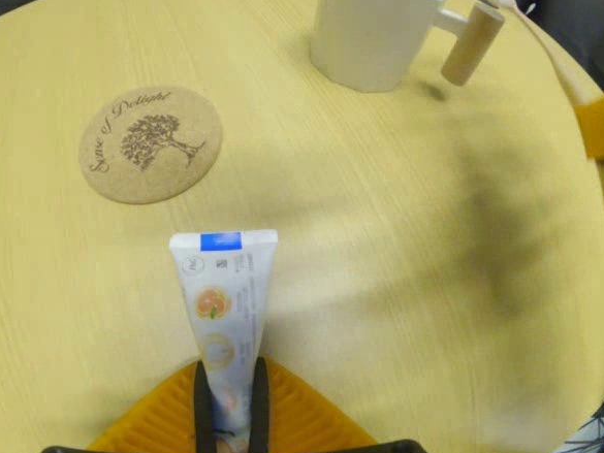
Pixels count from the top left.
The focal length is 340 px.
<question>the point at column 163, row 375 vs the point at column 23, row 85, which is further away
Format: JSON</question>
<answer>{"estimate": "point at column 23, row 85"}</answer>
<question>The point at column 118, row 266 is how far from the camera, in centimetres? Format: JSON</question>
<answer>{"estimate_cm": 14.1}</answer>
<question>how far away is the point at column 436, row 182 from the point at column 118, row 266
Measure in centimetres. Format: JSON</question>
<answer>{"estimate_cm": 18.8}</answer>
